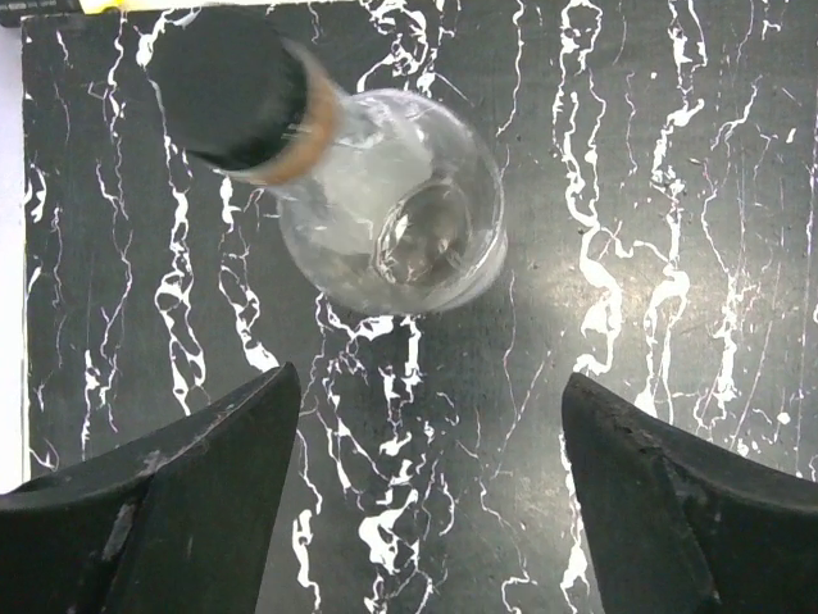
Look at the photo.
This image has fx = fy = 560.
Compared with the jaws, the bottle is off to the left.
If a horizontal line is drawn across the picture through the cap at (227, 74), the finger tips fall below it.
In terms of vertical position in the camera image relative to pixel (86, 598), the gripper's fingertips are further up.
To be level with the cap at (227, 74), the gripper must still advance 0.5 in.
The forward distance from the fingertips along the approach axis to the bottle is 0.3 in.
